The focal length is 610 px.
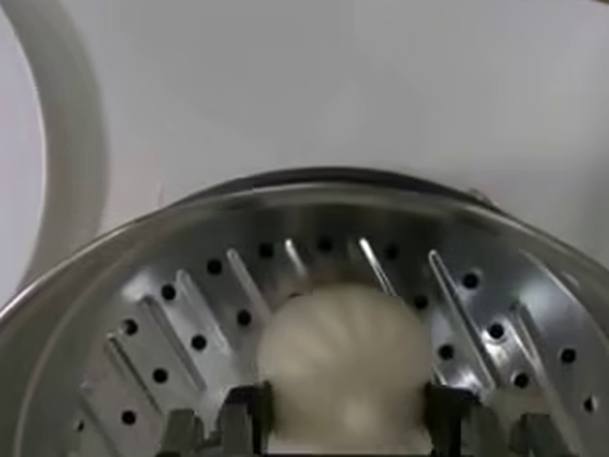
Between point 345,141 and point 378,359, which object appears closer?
point 378,359

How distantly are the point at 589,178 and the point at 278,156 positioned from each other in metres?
0.202

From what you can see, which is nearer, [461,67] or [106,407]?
[106,407]

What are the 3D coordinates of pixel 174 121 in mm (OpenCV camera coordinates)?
(-83, -68, 394)

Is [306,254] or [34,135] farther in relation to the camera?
[34,135]

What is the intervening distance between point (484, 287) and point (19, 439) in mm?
210

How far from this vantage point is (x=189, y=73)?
1.279 ft

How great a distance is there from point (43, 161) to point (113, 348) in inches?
6.33

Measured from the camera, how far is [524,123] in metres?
0.387

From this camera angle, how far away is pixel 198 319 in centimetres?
26.0

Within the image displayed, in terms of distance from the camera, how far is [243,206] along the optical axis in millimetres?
189

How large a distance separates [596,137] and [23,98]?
1.177 ft

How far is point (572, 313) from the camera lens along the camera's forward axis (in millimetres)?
250

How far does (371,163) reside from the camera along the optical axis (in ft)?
1.290

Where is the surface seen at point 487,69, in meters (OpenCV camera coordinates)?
(0.116, -0.100, 0.384)

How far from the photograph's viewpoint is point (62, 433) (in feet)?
0.874

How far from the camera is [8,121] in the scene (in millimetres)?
379

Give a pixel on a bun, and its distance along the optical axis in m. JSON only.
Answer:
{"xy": [348, 358], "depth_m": 0.227}
